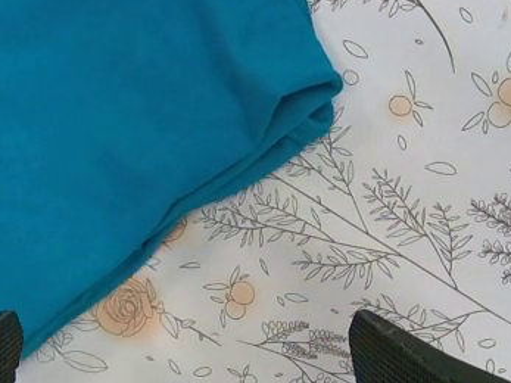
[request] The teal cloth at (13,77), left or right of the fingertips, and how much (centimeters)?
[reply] 7.2cm left
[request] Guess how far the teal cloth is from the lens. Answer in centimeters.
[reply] 23.8cm
